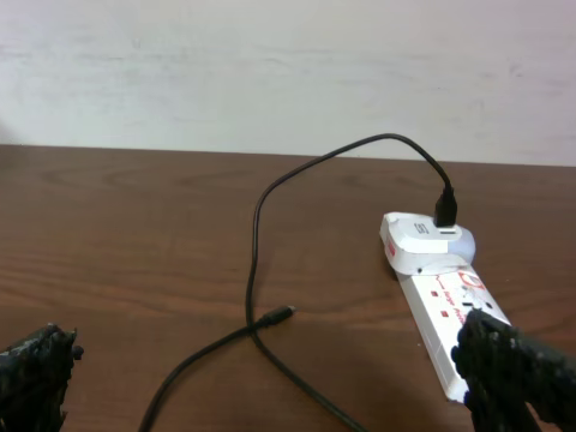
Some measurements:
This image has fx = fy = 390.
Could you work out how far sideways the hand must move to line up with the connector @ (x=445, y=209) in mm? No need to be exact. Just the number. Count left as positive.
-162
What forward distance along the approach axis separates the fingertips from the connector @ (x=445, y=209) in mm? No need to be exact. Just the number.
230
